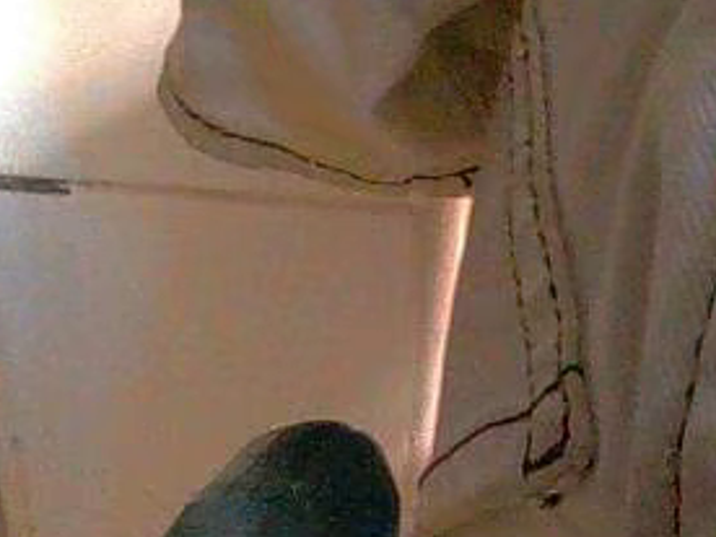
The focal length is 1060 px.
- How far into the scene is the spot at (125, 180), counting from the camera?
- Roughly 299 millimetres.
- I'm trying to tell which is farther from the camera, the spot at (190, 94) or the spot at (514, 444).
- The spot at (190, 94) is further.
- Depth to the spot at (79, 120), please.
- The spot at (79, 120) sits about 289 millimetres away.
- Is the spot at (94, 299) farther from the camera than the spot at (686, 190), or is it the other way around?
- The more distant is the spot at (94, 299).
